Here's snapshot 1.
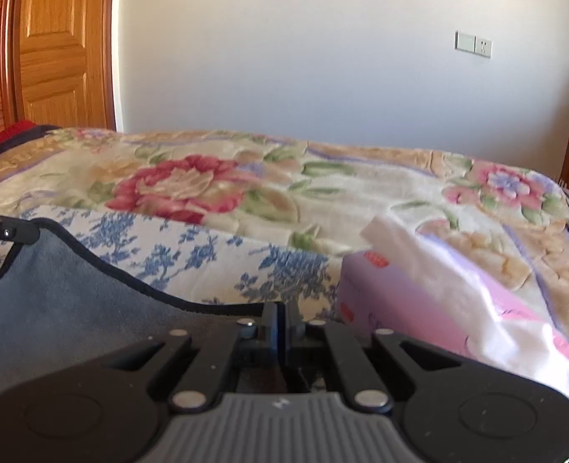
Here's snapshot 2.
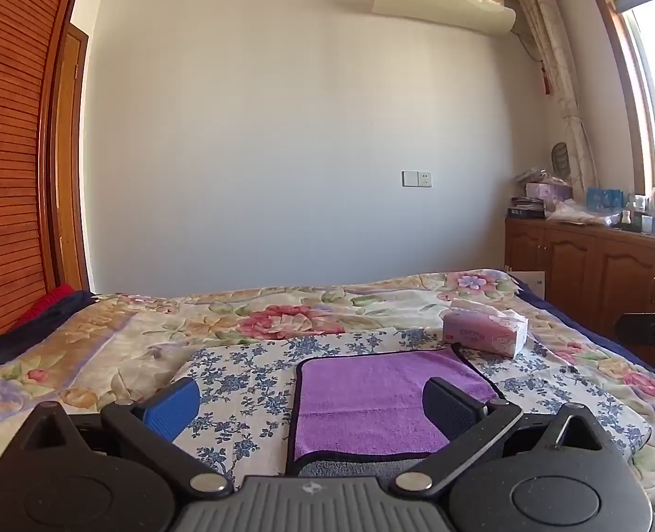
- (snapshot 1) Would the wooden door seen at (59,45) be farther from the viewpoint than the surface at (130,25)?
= Nope
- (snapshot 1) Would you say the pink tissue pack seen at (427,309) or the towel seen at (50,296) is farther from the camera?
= towel
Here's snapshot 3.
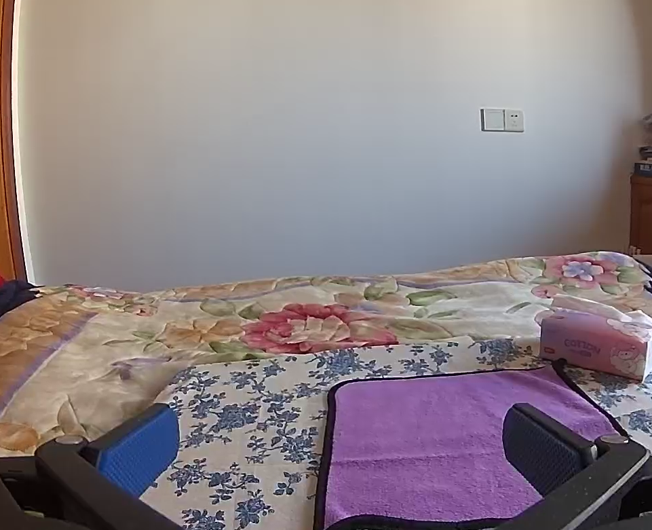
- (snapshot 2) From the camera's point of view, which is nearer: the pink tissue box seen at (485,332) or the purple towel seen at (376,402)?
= purple towel
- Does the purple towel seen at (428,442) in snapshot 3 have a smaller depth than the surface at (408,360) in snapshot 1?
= Nope
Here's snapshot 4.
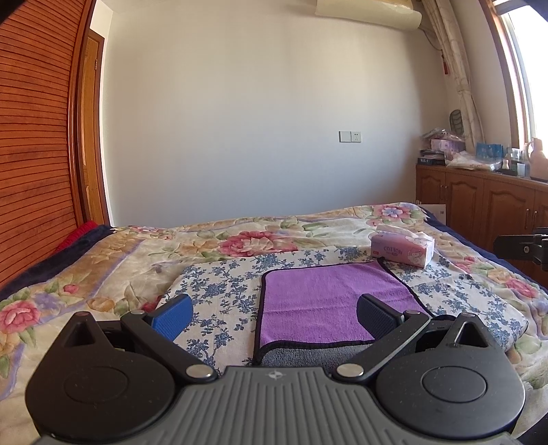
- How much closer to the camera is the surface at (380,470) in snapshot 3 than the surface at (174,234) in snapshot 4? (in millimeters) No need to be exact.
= 581
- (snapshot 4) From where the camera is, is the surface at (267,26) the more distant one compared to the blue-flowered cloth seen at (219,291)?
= Yep
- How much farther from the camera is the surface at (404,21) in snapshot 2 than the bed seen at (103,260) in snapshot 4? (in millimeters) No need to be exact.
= 1034
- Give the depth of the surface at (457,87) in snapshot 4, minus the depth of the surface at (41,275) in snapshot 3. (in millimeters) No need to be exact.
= -578
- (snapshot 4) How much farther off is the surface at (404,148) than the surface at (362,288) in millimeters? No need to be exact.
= 1279
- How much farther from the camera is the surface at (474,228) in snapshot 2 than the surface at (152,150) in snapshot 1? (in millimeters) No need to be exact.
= 1234
